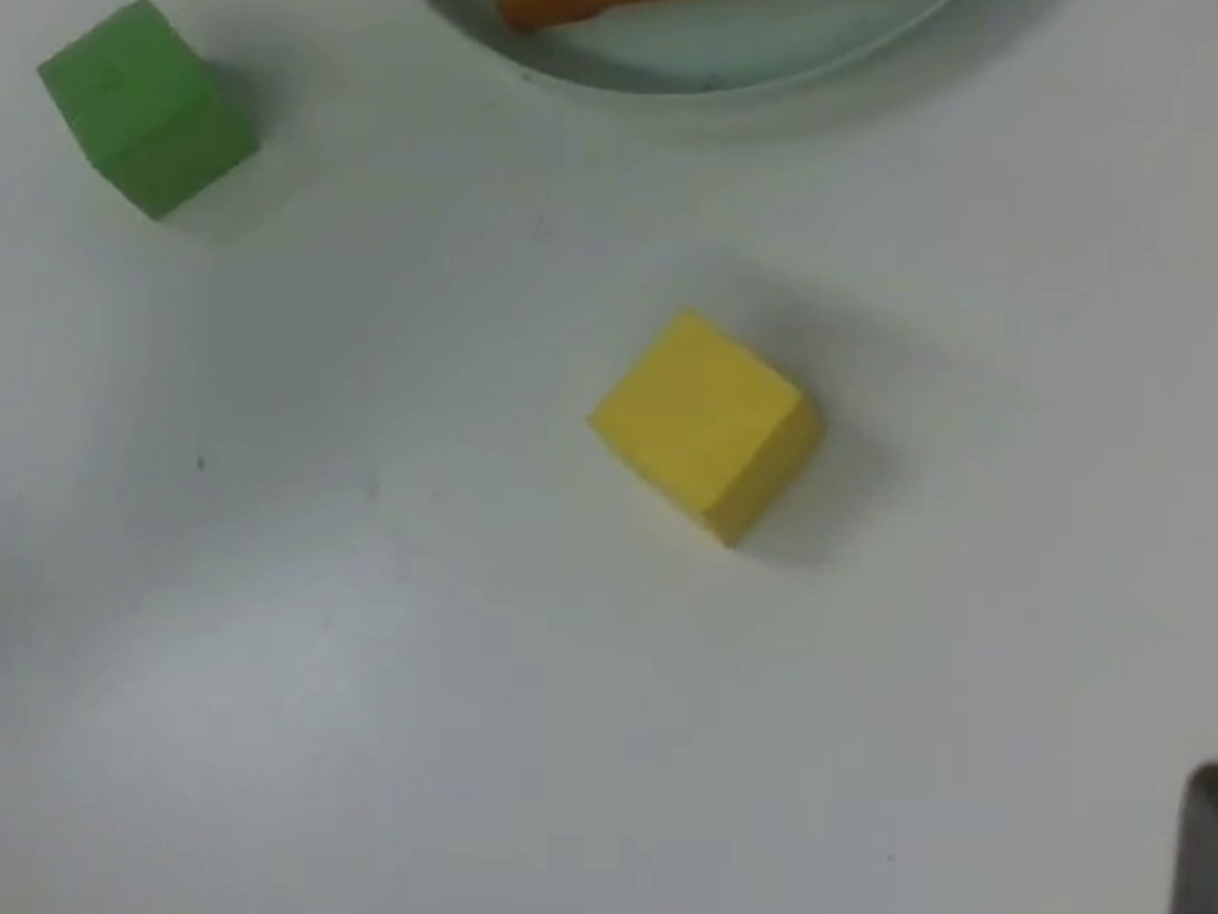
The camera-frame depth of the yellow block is 43.4 cm.
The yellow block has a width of 4.2 cm.
